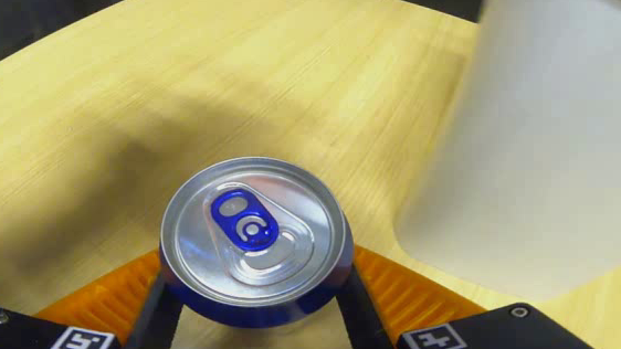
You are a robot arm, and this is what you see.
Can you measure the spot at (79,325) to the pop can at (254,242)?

2.6 in

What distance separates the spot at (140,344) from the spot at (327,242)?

2.8 in

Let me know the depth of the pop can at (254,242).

4.6 in

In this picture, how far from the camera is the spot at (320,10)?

16.7 in

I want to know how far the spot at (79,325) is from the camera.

3.3 in

